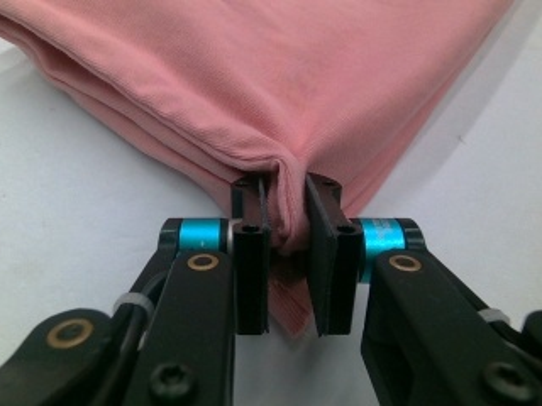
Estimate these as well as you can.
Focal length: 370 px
how far away is the pink fabric at (248, 83) from the camera in this shot
A rough figure will do. Don't use digits. Answer: Eleven centimetres.
how far away is the surface at (315, 107) from the camera in this shot
A rough figure will do. Don't use digits. Answer: Twelve centimetres.
how far away is the surface at (387, 186) from the camera in this shot
A rough figure will do. Don't use digits. Answer: Twelve centimetres.
how far away is the surface at (339, 325) from the camera in this shot
A rough figure will do. Don't use digits. Answer: Eight centimetres.
